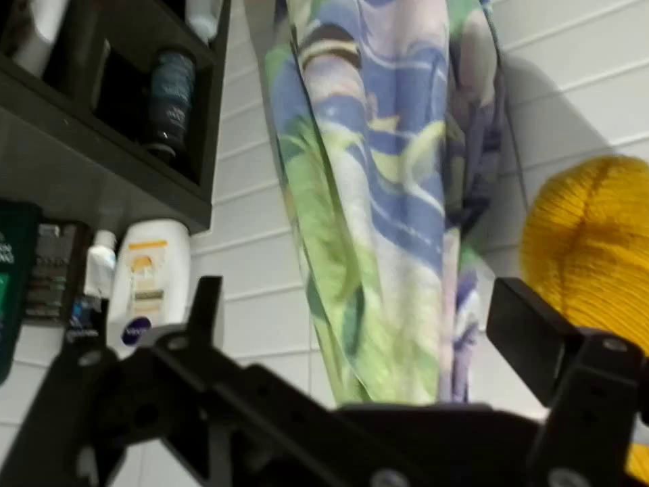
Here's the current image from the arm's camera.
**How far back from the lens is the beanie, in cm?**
26 cm.

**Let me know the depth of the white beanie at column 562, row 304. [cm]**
No white beanie in this image.

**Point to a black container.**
column 53, row 270

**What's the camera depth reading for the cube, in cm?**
Not visible.

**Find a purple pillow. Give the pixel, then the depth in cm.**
Not in this picture.

